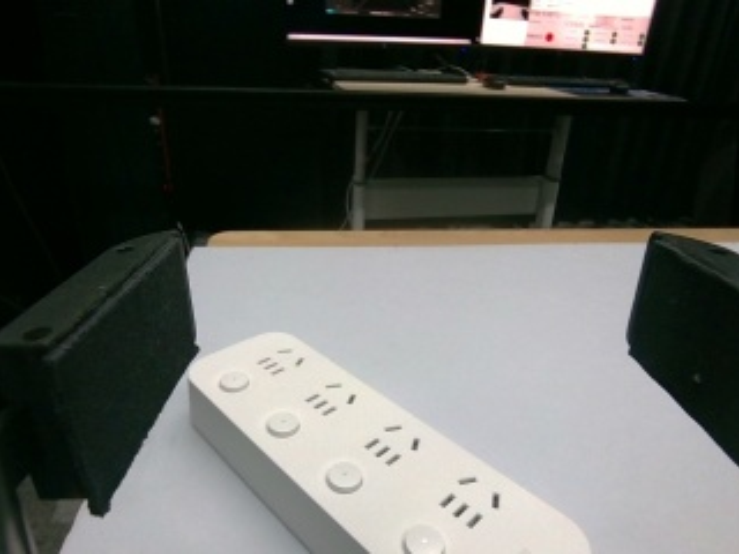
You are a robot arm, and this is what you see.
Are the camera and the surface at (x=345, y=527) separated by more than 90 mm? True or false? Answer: true
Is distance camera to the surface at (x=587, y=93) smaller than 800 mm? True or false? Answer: false
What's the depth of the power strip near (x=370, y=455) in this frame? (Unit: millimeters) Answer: 218 mm
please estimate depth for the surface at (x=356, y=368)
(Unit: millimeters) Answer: 332 mm
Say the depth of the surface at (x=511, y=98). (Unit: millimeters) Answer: 1253 mm
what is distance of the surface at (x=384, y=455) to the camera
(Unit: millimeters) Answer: 218 mm
